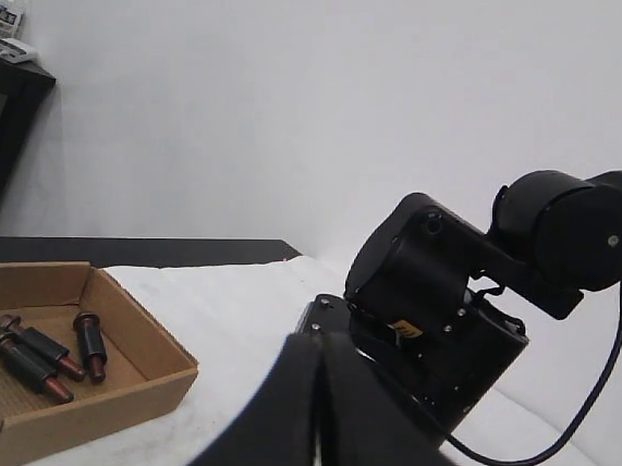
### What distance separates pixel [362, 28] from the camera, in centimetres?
I'd say 87.6 cm.

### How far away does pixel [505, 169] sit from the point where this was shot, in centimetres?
It's roughly 76.4 cm from the lens.

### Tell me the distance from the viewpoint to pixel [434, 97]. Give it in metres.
I'd estimate 0.814 m.

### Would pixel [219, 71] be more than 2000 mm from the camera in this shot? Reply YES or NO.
NO

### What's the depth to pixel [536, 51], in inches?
I'd say 28.9 in.

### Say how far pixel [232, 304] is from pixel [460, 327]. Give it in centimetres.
About 38.2 cm, straight-line.

